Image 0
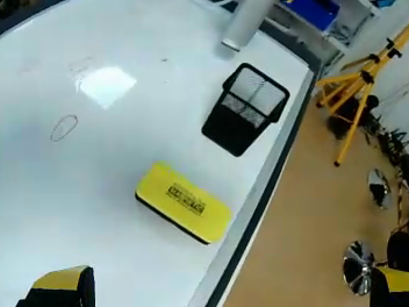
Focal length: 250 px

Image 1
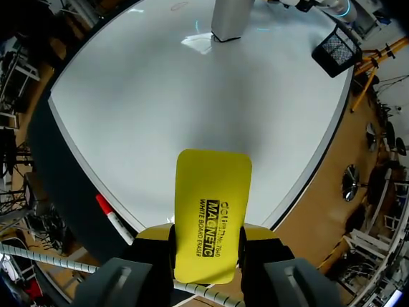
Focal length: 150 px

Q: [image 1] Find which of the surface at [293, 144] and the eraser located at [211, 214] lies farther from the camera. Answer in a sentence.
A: Given the surface at [293, 144] and the eraser located at [211, 214], the farther one from the lens is the surface at [293, 144].
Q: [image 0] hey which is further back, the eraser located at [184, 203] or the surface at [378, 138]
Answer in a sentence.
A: Given the eraser located at [184, 203] and the surface at [378, 138], the farther one from the lens is the surface at [378, 138].
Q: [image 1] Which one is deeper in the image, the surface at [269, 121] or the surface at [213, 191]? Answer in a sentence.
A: Between the surface at [269, 121] and the surface at [213, 191], the one that lies farther from the camera is the surface at [269, 121].
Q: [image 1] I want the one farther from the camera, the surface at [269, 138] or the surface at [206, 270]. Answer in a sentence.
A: Of the two, the surface at [269, 138] and the surface at [206, 270], the farther is the surface at [269, 138].
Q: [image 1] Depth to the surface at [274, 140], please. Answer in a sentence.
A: From the lens, the surface at [274, 140] is about 20.7 cm away.
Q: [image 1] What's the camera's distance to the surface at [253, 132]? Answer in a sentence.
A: The camera sees the surface at [253, 132] at a depth of 20.7 cm.
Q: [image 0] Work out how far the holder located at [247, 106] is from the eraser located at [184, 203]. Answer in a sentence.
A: The Euclidean distance from the holder located at [247, 106] to the eraser located at [184, 203] measures 13.4 cm.
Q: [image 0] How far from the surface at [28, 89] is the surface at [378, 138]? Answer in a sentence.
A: The surface at [378, 138] and the surface at [28, 89] sit about 273.8 cm from each other.
